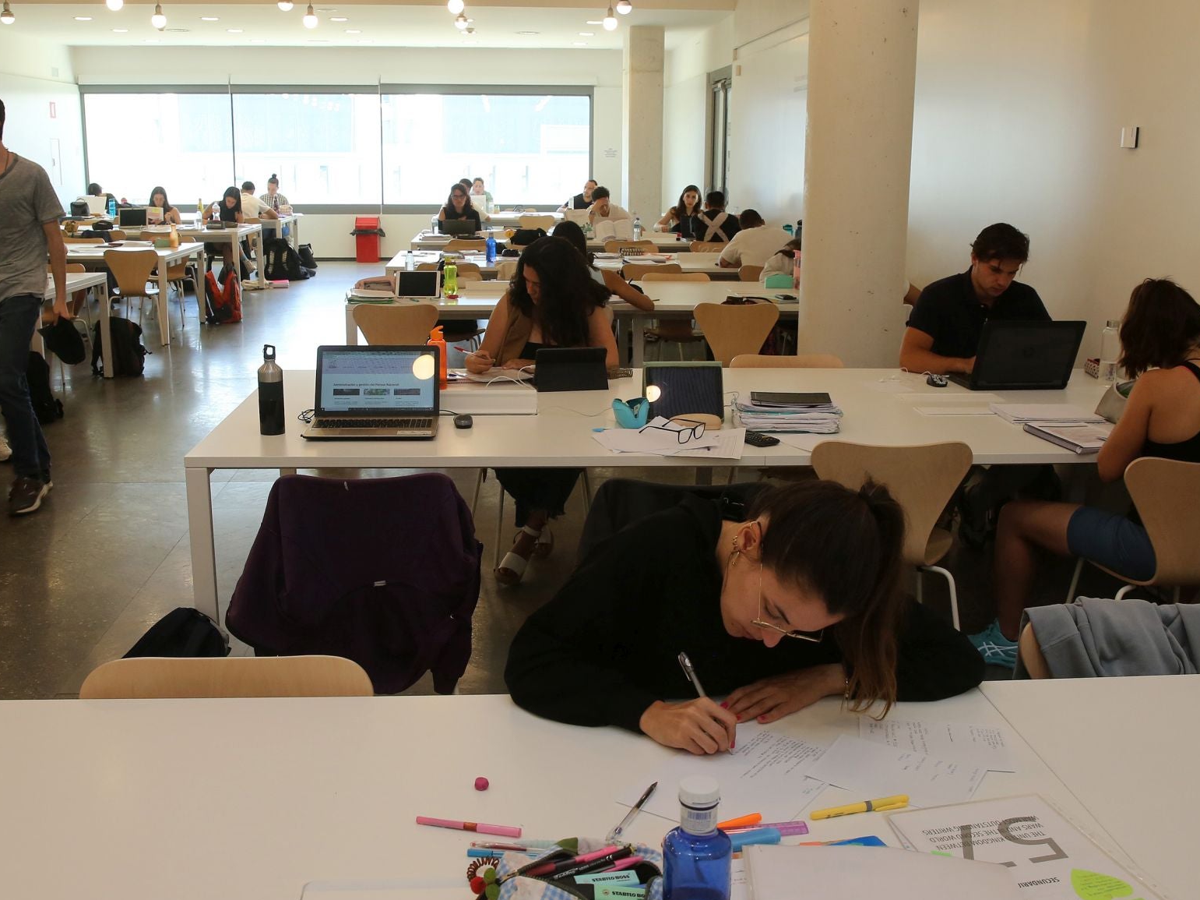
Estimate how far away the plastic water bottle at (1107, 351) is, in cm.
471.5
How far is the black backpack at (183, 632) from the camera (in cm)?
258.2
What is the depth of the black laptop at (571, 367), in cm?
418.4
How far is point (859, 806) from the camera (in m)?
1.593
